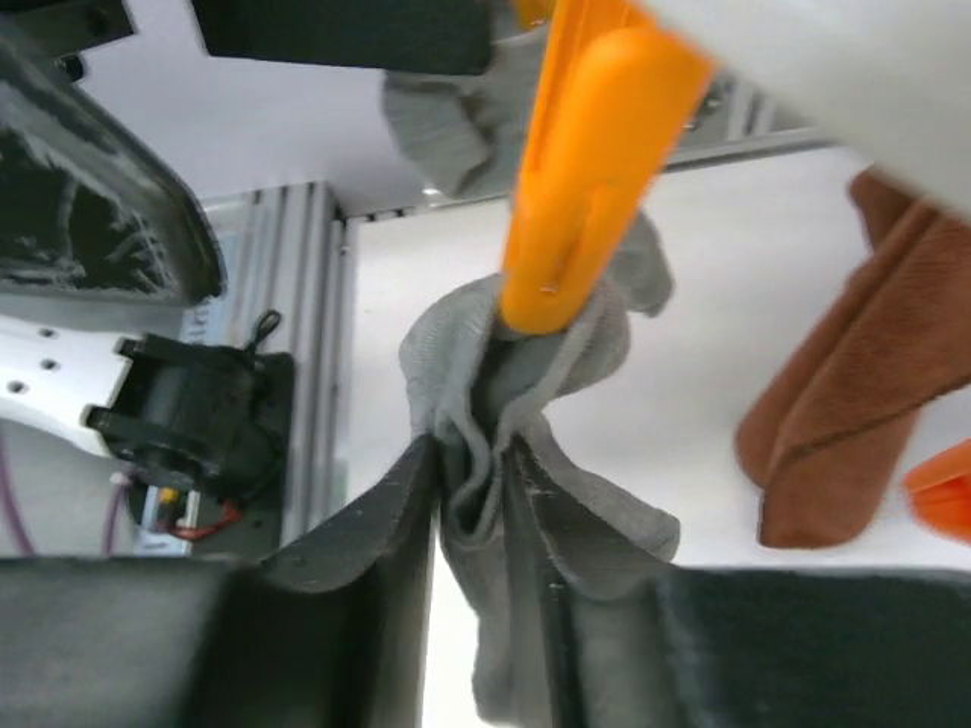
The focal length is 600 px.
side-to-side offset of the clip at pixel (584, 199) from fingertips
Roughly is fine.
Right by 2 cm
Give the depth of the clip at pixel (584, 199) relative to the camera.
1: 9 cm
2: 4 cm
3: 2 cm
1
